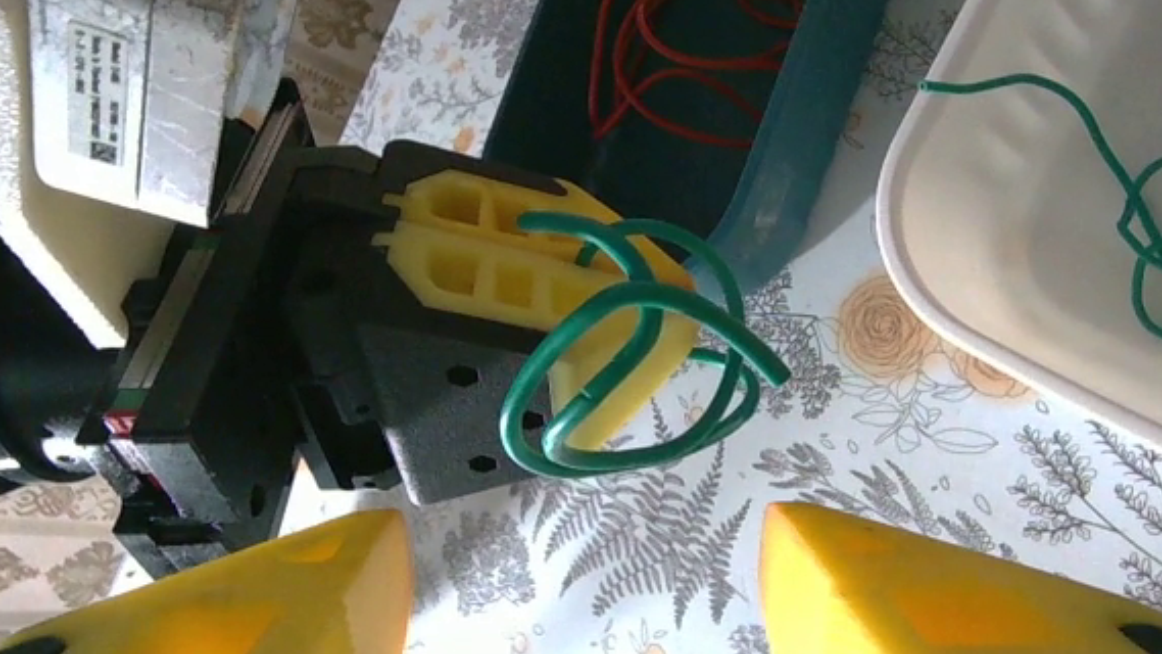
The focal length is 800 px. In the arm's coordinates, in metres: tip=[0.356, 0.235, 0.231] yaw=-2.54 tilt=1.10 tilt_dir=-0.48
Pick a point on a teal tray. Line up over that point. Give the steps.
Teal tray: pixel (826, 129)
Where the gripper would land: (1076, 591)
Gap right in the picture: about -0.038 m
Gap up in the picture: about 0.169 m
Picture right, in the arm's axes = (cos(yaw), sin(yaw)) = (cos(-2.54), sin(-2.54)) = (-0.824, -0.566)
Picture up, in the arm's axes = (-sin(yaw), cos(yaw)) = (0.566, -0.824)
Move = gap right * picture right + gap up * picture up = -0.038 * (-0.824, -0.566) + 0.169 * (0.566, -0.824) = (0.127, -0.118) m
New position = tip + move = (0.356, 0.235) + (0.127, -0.118) = (0.483, 0.117) m
Length of the move = sqrt(0.127^2 + (-0.118)^2) = 0.173 m
Lined up before the move (within 0.02 m)? 0.173 >= 0.02, so no
